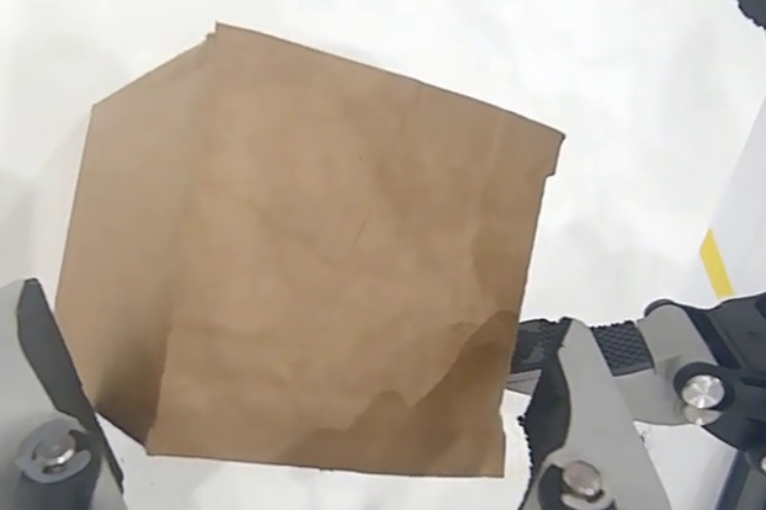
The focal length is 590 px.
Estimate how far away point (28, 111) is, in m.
0.16
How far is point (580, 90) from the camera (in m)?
0.32
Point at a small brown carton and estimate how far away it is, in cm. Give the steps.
Location: (308, 274)
Edge pixels: (264, 463), (337, 57)
Span in pixels = √((337 - 264)² + (463 - 57)²) = 413 px
Physical span ≈ 7.9 cm
Depth = focal length · physical span / span in pixels = 590 · 7.9 / 413 = 11.3 cm
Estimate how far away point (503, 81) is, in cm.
28.2
